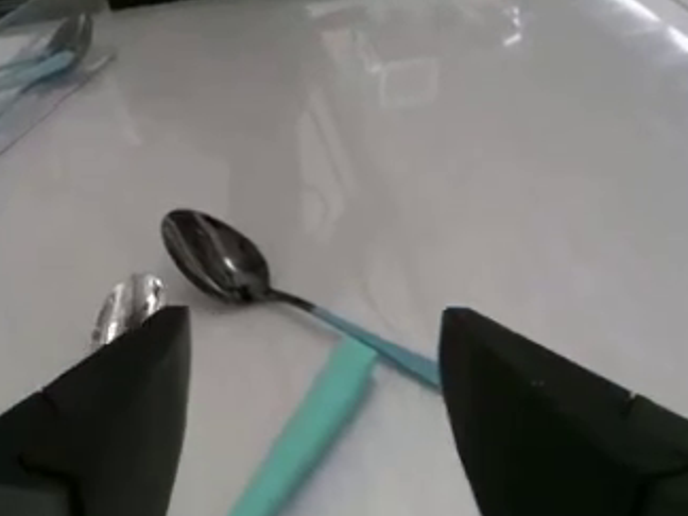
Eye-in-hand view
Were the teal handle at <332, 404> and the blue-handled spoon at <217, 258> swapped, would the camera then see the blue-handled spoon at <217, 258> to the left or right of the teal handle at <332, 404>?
right

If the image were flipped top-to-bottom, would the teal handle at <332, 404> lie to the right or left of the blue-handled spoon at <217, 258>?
right

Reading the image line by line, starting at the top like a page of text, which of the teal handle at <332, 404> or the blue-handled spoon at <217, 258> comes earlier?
the blue-handled spoon

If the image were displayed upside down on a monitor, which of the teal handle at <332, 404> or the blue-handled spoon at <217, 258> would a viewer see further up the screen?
the teal handle

